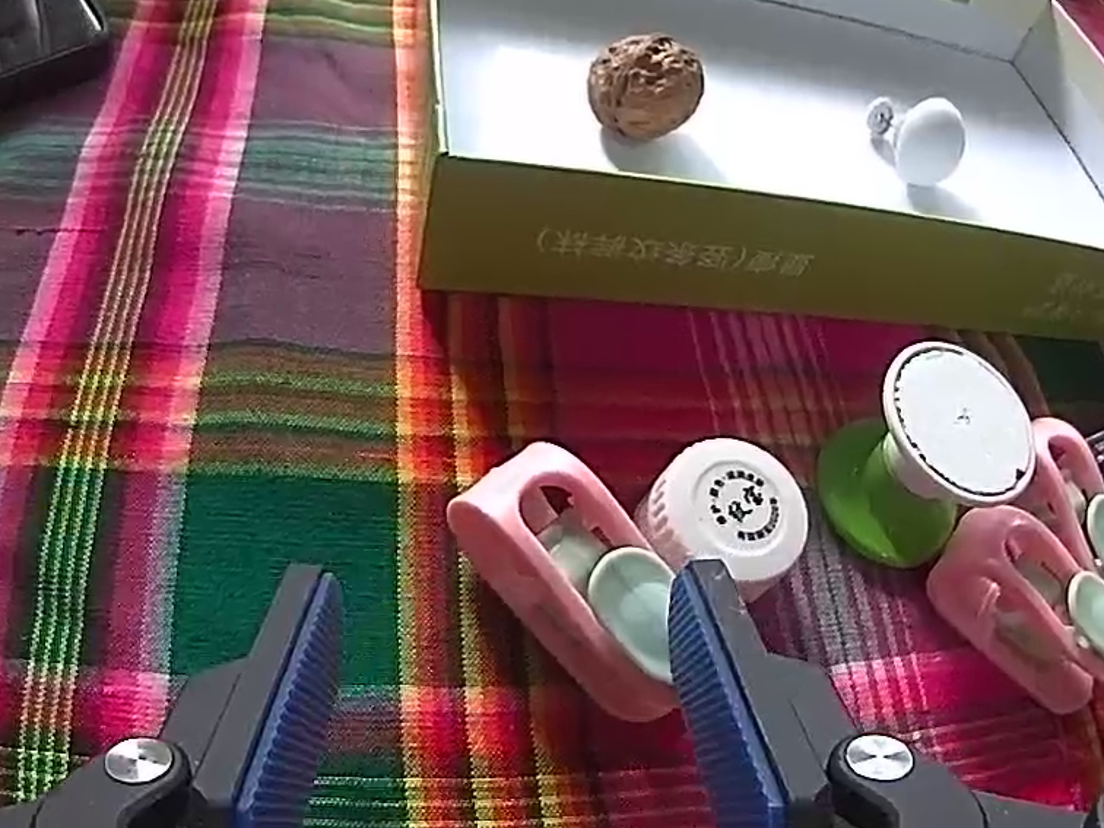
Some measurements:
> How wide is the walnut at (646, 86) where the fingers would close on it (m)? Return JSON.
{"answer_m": 0.028}
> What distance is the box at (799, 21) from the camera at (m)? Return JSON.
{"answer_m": 0.283}
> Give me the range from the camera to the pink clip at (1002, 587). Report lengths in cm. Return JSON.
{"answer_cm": 14.2}
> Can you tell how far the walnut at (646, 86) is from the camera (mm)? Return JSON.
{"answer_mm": 206}
